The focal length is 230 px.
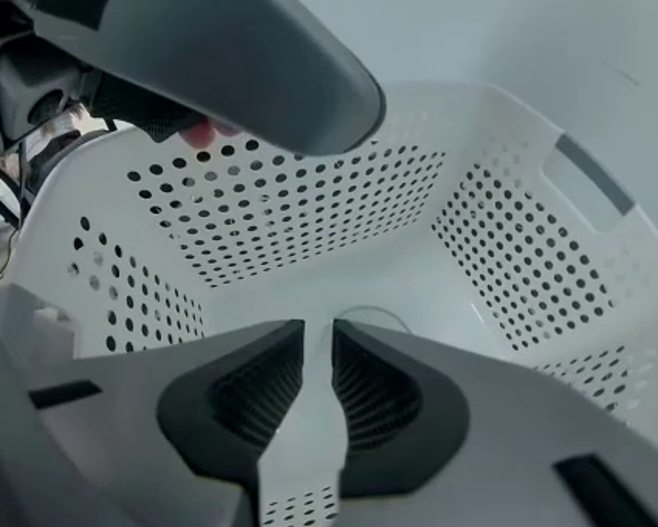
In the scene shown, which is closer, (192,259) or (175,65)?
(175,65)

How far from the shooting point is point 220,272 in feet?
0.764

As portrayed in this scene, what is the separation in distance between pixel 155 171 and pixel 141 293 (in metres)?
0.088

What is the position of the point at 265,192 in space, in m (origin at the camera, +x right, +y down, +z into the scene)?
(-0.049, -0.052, 0.168)

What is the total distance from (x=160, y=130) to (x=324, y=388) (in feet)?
0.878

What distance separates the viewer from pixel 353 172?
7.48 inches

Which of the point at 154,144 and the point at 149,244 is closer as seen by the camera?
the point at 154,144

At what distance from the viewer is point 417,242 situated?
0.310m

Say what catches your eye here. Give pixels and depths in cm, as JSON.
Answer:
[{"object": "basket", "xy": [520, 262], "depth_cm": 20.1}]

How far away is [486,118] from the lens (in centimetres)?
17.2

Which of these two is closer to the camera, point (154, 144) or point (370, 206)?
point (154, 144)

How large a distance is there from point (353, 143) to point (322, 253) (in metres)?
0.228

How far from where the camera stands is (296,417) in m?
0.242

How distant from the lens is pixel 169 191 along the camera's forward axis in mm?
133

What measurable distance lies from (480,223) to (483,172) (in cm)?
5.7

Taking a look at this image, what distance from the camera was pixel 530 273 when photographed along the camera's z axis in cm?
19.4

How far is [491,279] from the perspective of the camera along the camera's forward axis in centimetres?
24.2

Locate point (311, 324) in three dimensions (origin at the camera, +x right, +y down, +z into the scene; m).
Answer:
(-0.019, 0.069, 0.267)
